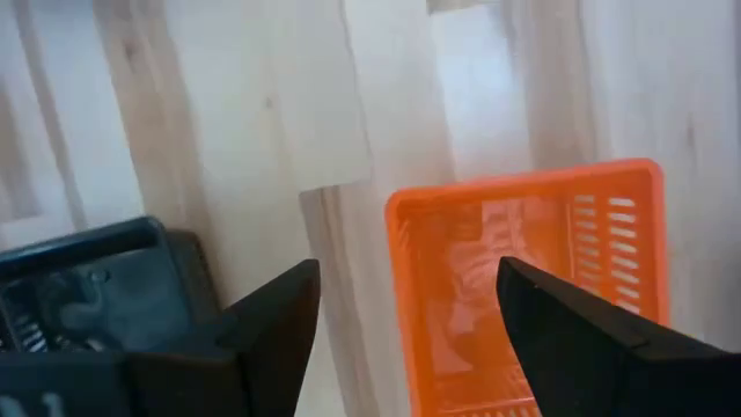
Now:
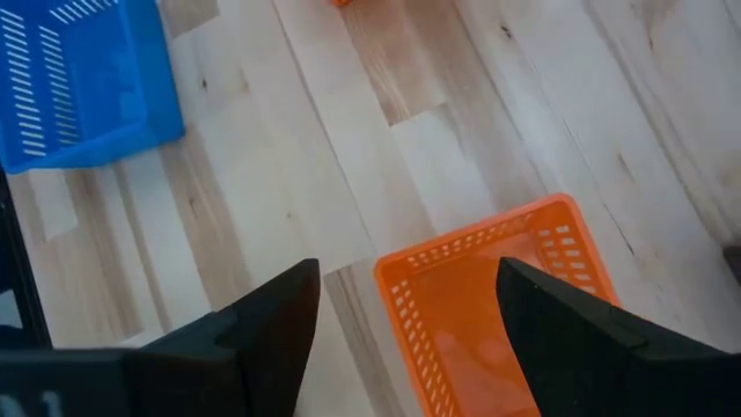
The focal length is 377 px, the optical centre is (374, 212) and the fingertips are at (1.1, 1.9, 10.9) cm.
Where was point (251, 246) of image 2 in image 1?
[211, 135]
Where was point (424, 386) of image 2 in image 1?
[417, 357]
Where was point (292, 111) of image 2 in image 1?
out of view
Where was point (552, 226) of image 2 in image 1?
[606, 195]
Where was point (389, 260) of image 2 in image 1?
[406, 197]
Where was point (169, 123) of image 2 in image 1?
out of view
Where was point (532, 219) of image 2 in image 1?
[581, 181]
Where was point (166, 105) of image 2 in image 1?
out of view
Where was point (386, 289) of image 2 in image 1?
[396, 232]
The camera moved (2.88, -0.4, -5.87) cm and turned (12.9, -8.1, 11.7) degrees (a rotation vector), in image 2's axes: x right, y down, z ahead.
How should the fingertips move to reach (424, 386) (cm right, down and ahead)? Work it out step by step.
Same point in image 1: (417, 357)
Lens distortion: small
Corrected for the turn = (417, 357) rotated by (-12.9, 8.1, -11.7) degrees = (524, 452)
Parallax in x = 524 − 424 = 100 px
Pixels from centre = 524 − 374 = 150 px
Depth = (focal length × move right − pixels from centre × move ahead) / parallax = (377 × 2.88 − 150 × (-5.87)) / 100 = (1085.76 − (-880.5)) / 100 = 1966.26 / 100 = 19.7 cm
Right of the camera = (x − centre x) × depth / focal length = (424 − 374) × 19.7 / 377 = 2.6 cm
Down from the camera = (y − centre y) × depth / focal length = (386 − 212) × 19.7 / 377 = 9.1 cm
Offset = (right, down, depth) − fingertips = (2.6, 9.1, 19.7) − (1.1, 1.9, 10.9) = (1.5, 7.2, 8.8) cm
If I closed now, would that point be between the fingertips? no
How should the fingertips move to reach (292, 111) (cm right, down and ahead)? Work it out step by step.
Same point in image 1: out of view, so can't triangulate
Depth ≈ 28.1 cm
Right of the camera = (x − centre x) × depth / focal length = (292 − 374) × 28.1 / 377 = -6.1 cm
Down from the camera = (y − centre y) × depth / focal length = (111 − 212) × 28.1 / 377 = -7.5 cm
Offset = (right, down, depth) − fingertips = (-6.1, -7.5, 28.1) − (1.1, 1.9, 10.9) = (-7.2, -9.4, 17.2) cm
If I closed now, would that point be between the fingertips? no
